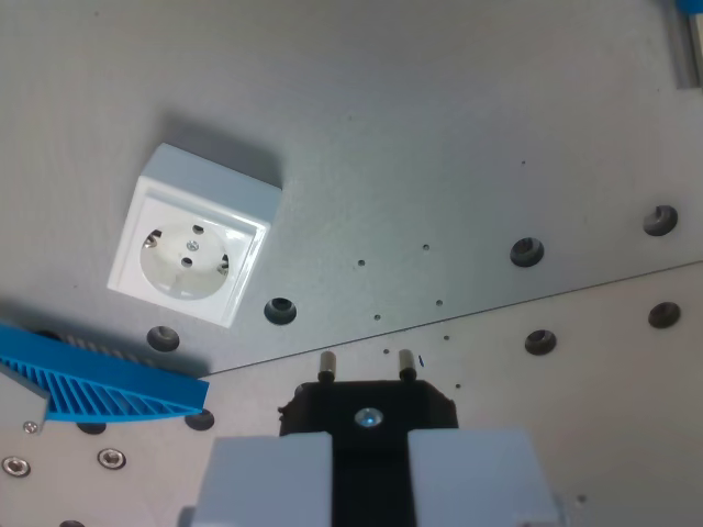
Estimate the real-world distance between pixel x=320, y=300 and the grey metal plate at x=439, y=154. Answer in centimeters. 10.2 centimeters
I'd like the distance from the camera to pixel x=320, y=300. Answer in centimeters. 37.2 centimeters
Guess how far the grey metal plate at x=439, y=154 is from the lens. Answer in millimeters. 337 millimeters
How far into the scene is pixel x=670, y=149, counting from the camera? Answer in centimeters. 34.1 centimeters
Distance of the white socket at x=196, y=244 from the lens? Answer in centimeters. 32.0 centimeters
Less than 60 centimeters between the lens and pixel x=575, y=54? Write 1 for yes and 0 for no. 1
